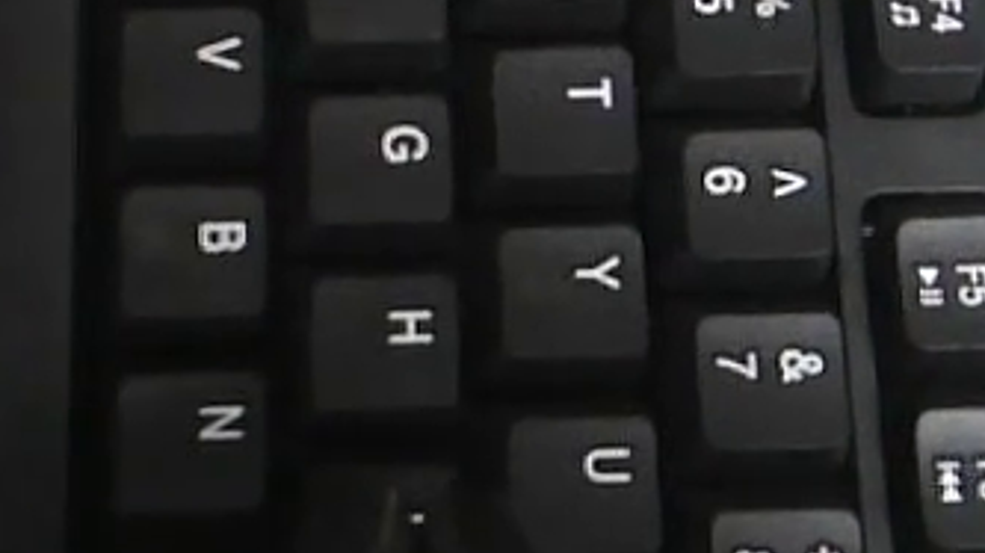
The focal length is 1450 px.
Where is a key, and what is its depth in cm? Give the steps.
Pixel: (193, 430)
Edges: (116, 445), (264, 445)
Size in the image = 264 - 116 = 148 px
True size ≈ 1.4 cm
Depth = focal length · true size / size in the image = 1450 · 1.4 / 148 = 13.7 cm
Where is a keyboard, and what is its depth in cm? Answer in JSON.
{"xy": [495, 45], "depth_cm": 15.3}
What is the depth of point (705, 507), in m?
0.142
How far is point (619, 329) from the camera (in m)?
0.145
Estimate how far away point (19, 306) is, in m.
0.146
